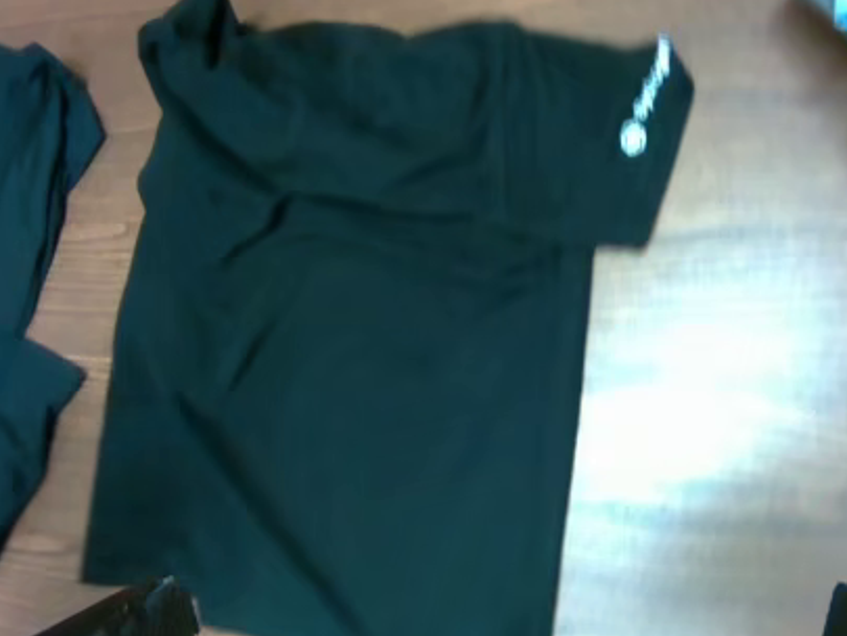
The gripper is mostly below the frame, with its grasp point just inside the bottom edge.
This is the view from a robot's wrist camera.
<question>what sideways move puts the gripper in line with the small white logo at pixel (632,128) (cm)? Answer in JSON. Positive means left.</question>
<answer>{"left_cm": -8.4}</answer>
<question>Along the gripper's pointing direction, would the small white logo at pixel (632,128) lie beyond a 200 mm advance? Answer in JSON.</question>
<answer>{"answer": true}</answer>
